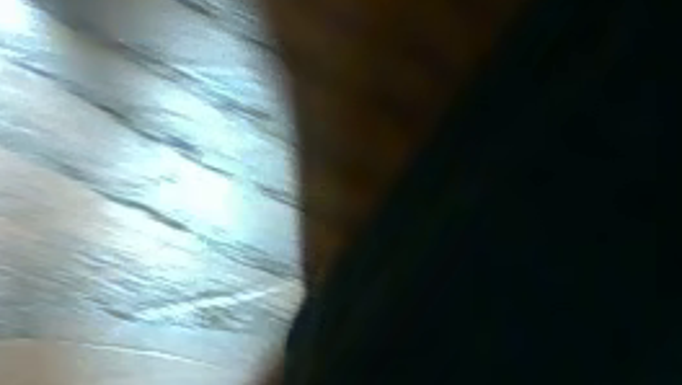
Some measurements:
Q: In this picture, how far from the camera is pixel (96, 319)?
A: About 10.1 cm.
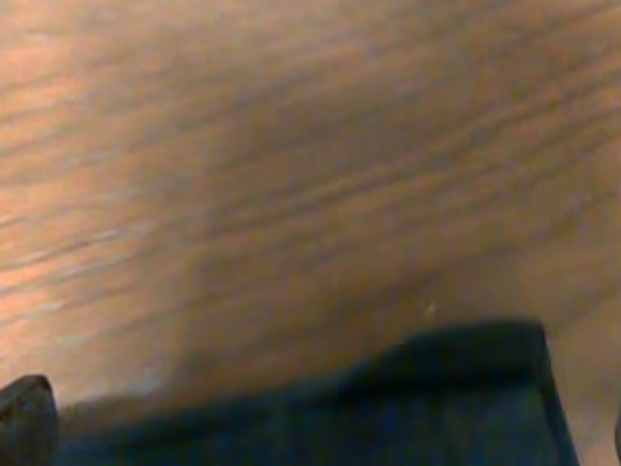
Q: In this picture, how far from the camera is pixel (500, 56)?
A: About 14.6 cm.
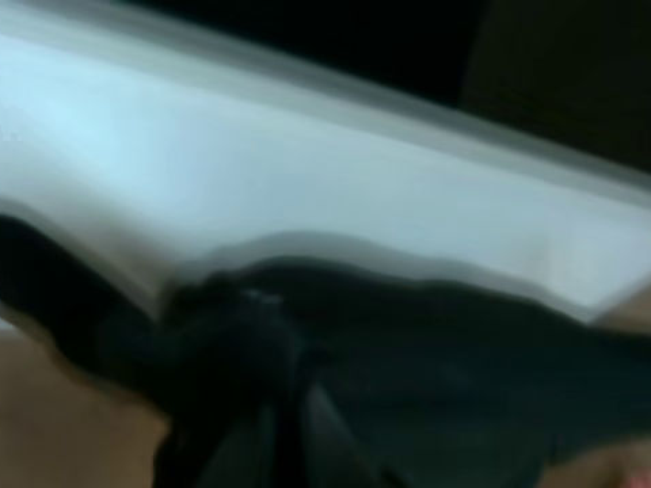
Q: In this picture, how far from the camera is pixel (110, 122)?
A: About 35.9 cm.
